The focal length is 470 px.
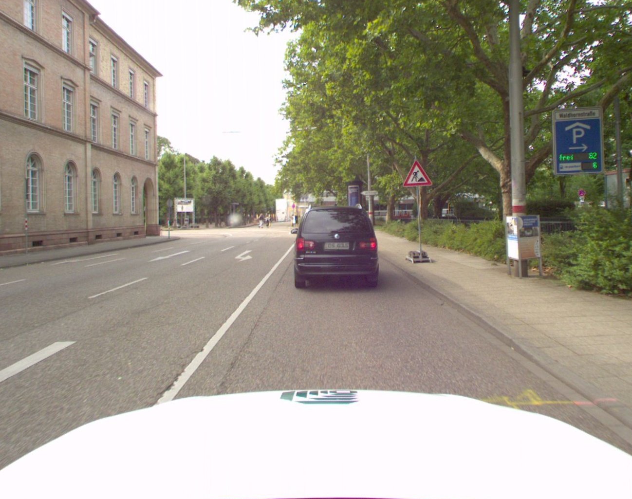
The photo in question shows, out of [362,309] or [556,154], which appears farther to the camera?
[556,154]

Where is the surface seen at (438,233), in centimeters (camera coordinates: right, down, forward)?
(511, -69, 1975)

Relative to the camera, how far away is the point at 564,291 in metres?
8.01

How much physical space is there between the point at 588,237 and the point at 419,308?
11.1ft

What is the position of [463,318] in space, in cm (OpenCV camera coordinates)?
(213, 96, 696)

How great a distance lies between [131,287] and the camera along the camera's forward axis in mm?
10056

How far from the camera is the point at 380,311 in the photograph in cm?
743

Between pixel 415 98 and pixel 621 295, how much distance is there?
5.55m

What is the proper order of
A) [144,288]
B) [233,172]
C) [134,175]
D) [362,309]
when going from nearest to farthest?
[362,309]
[144,288]
[134,175]
[233,172]

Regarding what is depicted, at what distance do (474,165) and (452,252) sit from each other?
12238 mm

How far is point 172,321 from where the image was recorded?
6.89 meters

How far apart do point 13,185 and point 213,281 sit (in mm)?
14524

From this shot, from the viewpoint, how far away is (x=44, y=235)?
22.4 metres

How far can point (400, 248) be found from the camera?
19.4 m

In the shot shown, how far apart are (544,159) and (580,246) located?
5321mm

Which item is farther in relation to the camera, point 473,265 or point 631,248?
point 473,265

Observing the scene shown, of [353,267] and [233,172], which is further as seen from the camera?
[233,172]

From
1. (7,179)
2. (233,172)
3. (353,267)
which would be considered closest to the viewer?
(353,267)

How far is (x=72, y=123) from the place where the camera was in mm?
25212

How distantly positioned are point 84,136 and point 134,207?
368 inches

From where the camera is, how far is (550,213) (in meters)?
25.1

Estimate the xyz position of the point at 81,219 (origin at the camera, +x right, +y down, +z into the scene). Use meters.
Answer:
(-13.05, -1.67, 26.02)

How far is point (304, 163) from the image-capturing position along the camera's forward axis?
45671 millimetres
